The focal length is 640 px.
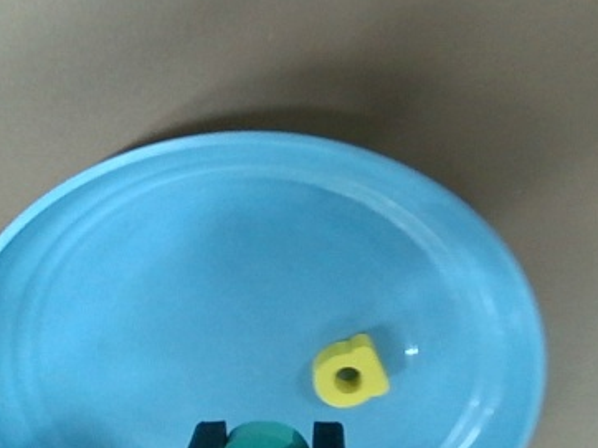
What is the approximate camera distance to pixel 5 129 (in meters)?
0.197

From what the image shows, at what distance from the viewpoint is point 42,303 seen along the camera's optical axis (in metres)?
0.213

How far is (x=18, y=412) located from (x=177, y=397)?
5.5 centimetres

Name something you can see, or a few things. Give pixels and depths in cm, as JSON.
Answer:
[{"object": "blue plate", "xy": [189, 278], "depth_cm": 21.7}]

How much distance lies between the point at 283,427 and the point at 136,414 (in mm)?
101

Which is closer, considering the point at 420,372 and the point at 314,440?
the point at 314,440

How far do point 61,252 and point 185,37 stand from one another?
78mm

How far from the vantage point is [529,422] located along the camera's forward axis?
0.220 metres

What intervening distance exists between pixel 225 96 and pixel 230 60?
1.1 centimetres

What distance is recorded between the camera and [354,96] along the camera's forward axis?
0.656 ft

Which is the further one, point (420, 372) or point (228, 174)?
point (420, 372)

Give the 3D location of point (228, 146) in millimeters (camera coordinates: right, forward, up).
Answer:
(-20, 182, 22)

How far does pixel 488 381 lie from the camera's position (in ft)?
0.748

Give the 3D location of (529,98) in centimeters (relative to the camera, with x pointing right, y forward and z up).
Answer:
(7.4, 20.4, 4.0)

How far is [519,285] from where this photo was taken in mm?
200

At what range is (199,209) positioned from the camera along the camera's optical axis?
0.205 meters

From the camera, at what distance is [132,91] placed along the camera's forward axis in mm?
195

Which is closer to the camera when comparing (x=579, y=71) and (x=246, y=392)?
(x=579, y=71)
